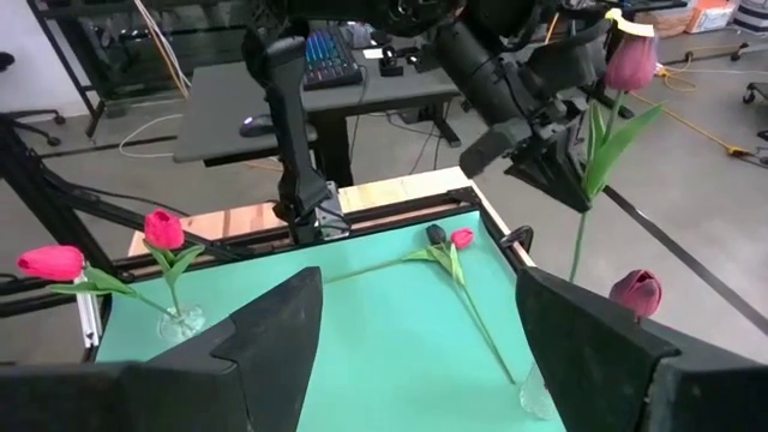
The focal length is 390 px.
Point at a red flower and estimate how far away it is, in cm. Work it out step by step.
Position in the image: (54, 263)
Edges: (51, 246), (51, 280)
Size in pixels = 280 − 246 = 34 px
Physical size ≈ 3.2 cm
Depth = focal length × physical size / size in pixels = 390 × 3.2 / 34 = 36.7 cm
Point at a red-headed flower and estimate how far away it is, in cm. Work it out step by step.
Position in the image: (630, 71)
Edges: (611, 59), (655, 68)
Size in pixels = √((655 − 611)² + (68 − 59)²) = 45 px
Physical size ≈ 3.7 cm
Depth = focal length × physical size / size in pixels = 390 × 3.7 / 45 = 32.1 cm
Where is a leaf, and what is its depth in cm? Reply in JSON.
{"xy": [598, 169], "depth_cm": 33.6}
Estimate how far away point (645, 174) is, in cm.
239.2
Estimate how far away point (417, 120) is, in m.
2.94
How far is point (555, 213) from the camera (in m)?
2.13
